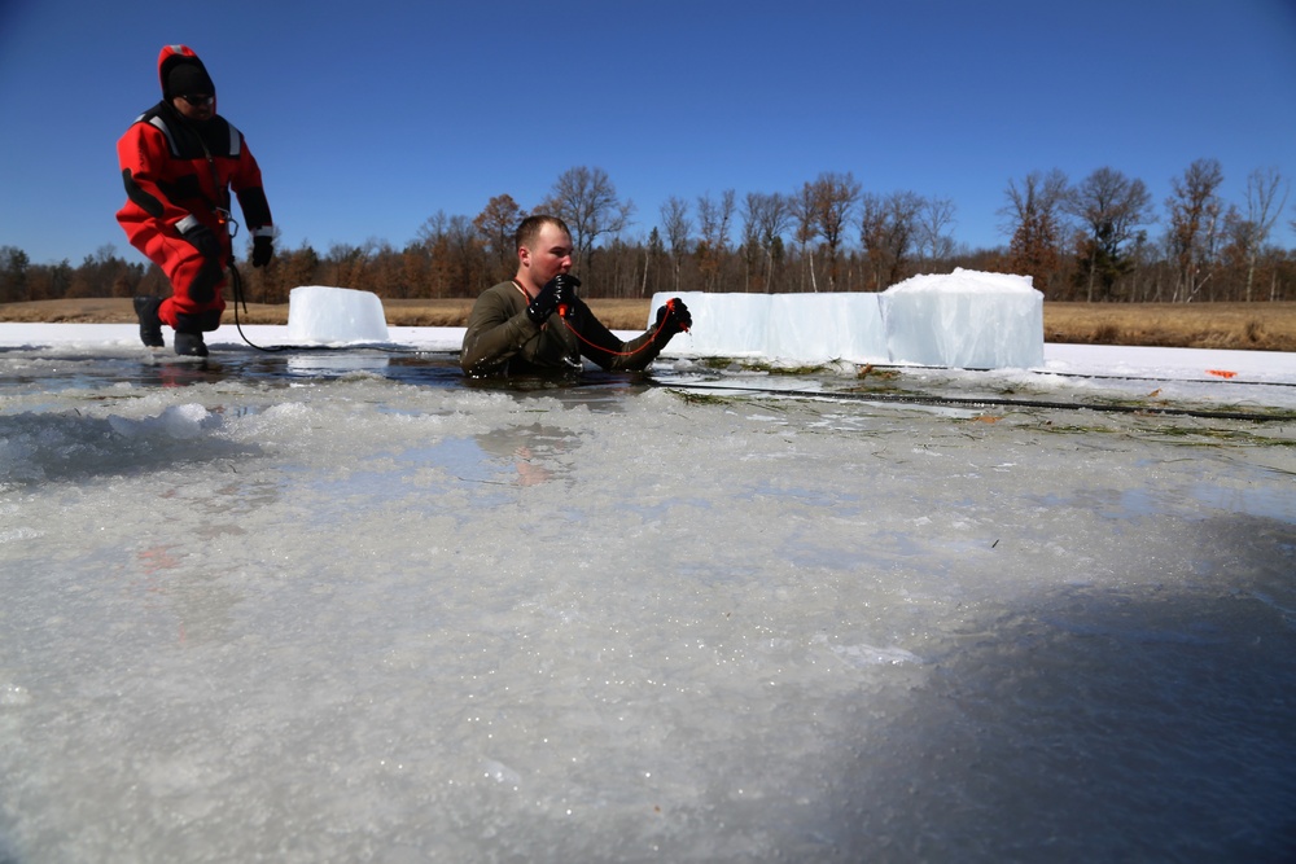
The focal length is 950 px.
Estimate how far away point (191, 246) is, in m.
5.422
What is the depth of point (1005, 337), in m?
6.154
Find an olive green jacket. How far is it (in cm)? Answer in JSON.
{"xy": [547, 341], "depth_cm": 477.9}
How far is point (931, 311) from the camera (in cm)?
628.2
